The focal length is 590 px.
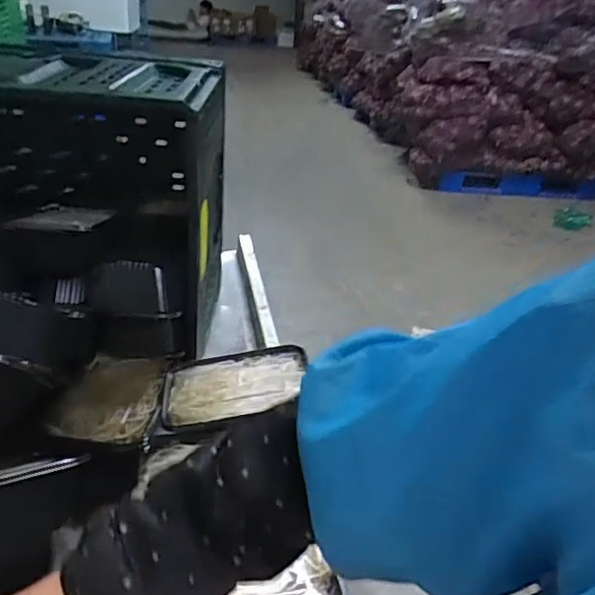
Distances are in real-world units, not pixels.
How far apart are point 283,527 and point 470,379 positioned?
195mm

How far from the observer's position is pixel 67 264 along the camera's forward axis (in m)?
0.823

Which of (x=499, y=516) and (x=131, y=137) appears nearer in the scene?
(x=499, y=516)

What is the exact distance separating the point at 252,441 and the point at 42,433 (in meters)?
0.375

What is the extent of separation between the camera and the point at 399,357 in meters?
0.363

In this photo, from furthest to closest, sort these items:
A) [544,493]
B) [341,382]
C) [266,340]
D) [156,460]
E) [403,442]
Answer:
[266,340] > [156,460] > [341,382] > [403,442] > [544,493]

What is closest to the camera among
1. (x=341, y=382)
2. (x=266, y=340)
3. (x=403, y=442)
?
(x=403, y=442)

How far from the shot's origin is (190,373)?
2.537 feet

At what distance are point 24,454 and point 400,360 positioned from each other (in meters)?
0.509

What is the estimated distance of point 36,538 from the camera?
0.581 metres

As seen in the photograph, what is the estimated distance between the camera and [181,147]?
1.033 meters

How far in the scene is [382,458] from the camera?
0.326 m

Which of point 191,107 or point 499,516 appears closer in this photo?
point 499,516

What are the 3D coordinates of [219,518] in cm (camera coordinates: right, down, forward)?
(-5.3, 14.9, 39.5)

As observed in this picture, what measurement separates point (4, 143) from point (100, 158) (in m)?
0.163

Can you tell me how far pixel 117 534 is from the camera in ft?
1.313

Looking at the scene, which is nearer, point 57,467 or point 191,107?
point 57,467

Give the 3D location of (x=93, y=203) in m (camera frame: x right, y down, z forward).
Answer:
(-0.350, -0.160, 1.003)

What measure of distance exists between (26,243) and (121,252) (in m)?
0.124

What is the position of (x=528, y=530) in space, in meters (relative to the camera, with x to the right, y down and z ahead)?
(0.096, 0.096, 0.243)

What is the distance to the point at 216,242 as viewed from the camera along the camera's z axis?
1012mm

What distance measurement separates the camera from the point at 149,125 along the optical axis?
0.997 metres

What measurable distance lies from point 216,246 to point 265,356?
0.992 ft
